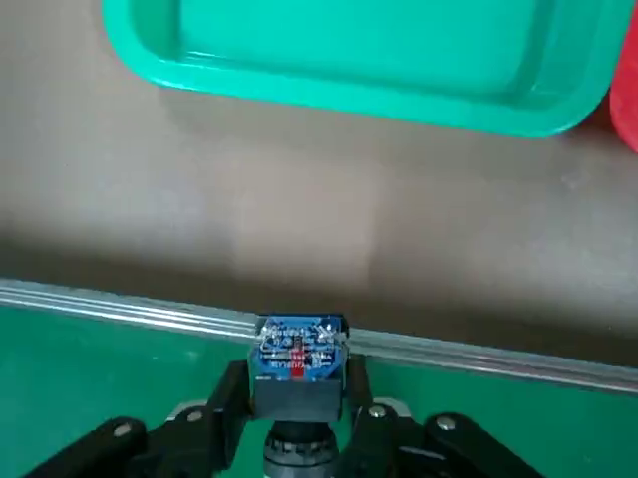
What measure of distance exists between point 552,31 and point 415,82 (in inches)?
3.08

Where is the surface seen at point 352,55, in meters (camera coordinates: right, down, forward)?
(0.019, -0.109, 0.225)

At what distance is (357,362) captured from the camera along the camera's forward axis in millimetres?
145

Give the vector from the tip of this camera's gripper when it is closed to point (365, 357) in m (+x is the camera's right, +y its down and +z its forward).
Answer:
(0.030, 0.002, 0.031)

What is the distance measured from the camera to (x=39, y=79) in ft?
0.779

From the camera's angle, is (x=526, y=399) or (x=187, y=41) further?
(x=187, y=41)

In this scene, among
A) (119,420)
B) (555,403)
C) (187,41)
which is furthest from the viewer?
(187,41)

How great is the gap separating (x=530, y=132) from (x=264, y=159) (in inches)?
5.92

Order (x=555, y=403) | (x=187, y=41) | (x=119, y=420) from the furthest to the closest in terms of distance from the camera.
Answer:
1. (x=187, y=41)
2. (x=555, y=403)
3. (x=119, y=420)

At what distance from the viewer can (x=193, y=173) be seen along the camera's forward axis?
0.244 metres

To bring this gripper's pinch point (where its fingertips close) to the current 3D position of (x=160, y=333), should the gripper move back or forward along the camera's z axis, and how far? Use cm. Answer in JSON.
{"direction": "forward", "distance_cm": 3.5}

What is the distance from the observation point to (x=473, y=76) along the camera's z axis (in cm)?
22.3

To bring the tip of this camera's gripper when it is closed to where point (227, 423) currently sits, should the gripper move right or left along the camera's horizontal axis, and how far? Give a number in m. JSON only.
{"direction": "left", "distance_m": 0.020}

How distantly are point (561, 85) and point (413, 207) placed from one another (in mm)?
102

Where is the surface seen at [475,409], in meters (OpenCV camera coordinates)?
(0.077, 0.084, 0.191)

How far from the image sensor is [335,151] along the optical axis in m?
0.238

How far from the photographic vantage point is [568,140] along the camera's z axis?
0.754 ft

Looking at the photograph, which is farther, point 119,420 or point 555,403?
point 555,403

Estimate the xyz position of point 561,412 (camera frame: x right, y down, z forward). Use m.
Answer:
(0.119, 0.085, 0.189)

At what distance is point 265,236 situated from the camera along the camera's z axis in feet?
0.820

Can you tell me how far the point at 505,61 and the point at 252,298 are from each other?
0.695 feet

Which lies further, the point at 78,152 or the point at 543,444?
the point at 78,152

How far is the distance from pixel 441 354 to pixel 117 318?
0.535ft

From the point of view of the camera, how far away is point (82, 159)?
0.246 meters

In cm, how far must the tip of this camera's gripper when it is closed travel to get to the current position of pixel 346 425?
3.3

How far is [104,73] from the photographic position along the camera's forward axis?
0.235 m

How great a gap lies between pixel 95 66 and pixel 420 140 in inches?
8.02
